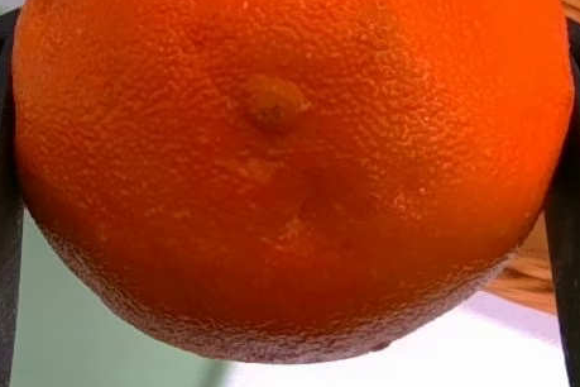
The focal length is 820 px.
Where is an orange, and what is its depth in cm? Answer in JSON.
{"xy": [292, 67], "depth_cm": 8.1}
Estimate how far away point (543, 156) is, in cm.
9.2
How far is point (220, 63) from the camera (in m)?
0.082
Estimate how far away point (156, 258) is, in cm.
8.8
